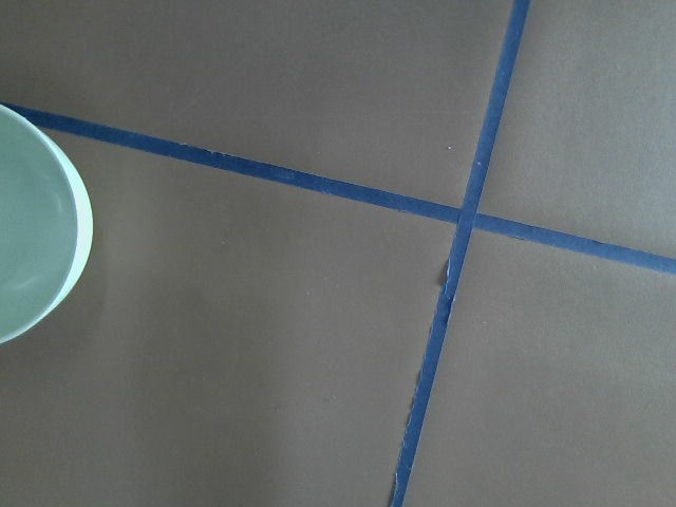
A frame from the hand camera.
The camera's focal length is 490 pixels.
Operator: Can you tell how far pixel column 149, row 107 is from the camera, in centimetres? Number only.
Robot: 30.7
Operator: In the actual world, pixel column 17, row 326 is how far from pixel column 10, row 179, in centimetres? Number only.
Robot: 9.4
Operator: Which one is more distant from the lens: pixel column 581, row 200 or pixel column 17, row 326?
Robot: pixel column 581, row 200
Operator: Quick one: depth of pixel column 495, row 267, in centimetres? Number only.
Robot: 31.9
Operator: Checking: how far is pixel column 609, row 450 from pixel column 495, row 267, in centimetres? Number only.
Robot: 14.9
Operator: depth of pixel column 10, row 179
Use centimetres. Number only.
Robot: 29.4
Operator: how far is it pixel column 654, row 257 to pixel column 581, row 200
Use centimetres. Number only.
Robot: 6.3
